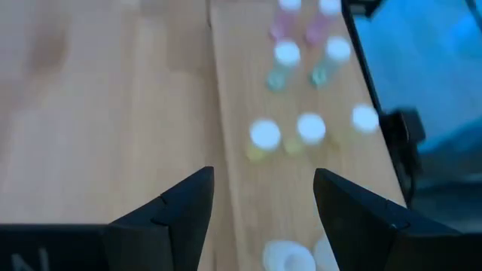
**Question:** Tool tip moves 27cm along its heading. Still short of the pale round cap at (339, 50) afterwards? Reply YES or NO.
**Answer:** NO.

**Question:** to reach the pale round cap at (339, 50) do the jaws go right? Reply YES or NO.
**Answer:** YES.

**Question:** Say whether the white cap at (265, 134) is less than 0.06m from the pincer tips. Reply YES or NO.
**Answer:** NO.

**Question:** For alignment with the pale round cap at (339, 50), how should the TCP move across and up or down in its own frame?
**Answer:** Right 9.3cm / up 5.5cm.

